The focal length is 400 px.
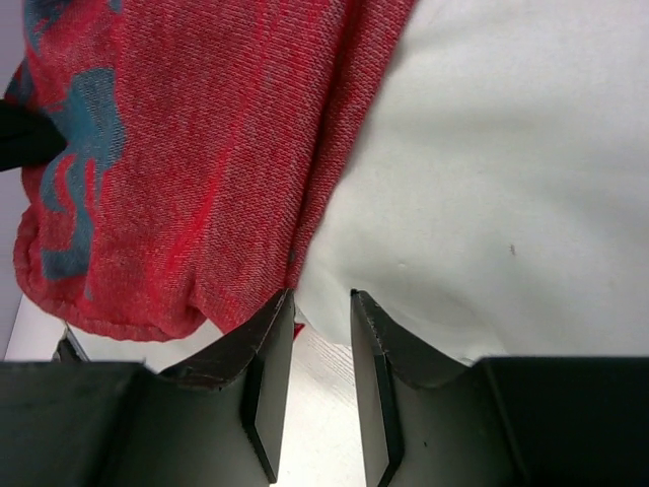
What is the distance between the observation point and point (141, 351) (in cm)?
48.4

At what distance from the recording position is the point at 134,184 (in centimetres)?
23.2

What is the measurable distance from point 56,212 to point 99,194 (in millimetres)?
69

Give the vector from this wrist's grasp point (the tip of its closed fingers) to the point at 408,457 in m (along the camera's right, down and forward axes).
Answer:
(0.012, 0.010, -0.093)

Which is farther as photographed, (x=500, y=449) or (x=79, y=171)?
(x=79, y=171)

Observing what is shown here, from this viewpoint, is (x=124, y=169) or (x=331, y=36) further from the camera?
(x=124, y=169)

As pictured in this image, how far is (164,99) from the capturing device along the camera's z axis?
20.7cm

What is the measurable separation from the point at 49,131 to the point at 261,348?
296 mm

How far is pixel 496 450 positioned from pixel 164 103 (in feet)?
0.72

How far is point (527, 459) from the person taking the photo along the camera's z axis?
28 mm

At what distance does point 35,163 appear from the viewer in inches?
11.78

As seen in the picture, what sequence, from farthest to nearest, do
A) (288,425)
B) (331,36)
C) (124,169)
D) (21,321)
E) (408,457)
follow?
(21,321), (288,425), (124,169), (331,36), (408,457)

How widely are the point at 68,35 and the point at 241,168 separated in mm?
138

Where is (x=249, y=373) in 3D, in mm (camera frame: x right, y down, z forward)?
(-13, 25, 74)

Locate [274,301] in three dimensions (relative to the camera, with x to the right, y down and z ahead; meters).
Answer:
(-0.014, 0.019, 0.124)

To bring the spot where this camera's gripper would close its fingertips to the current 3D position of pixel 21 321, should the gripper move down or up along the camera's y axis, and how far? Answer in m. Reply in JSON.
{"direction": "down", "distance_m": 0.124}

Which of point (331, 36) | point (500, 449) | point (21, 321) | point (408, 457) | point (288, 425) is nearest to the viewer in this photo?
point (500, 449)

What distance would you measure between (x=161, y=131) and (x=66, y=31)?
0.285 feet

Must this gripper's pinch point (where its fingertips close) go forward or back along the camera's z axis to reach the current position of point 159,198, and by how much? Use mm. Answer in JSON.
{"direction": "forward", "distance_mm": 82}

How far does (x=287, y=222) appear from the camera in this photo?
0.642ft

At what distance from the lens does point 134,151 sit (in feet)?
0.74

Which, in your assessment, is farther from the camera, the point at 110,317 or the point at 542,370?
the point at 110,317

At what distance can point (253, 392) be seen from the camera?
0.07 m

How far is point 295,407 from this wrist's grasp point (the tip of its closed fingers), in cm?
21.8

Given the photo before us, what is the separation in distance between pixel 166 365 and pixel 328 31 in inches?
15.95

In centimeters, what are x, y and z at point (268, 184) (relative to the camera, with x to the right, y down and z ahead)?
(-2.5, -2.8, 19.3)

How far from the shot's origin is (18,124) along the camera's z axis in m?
0.29
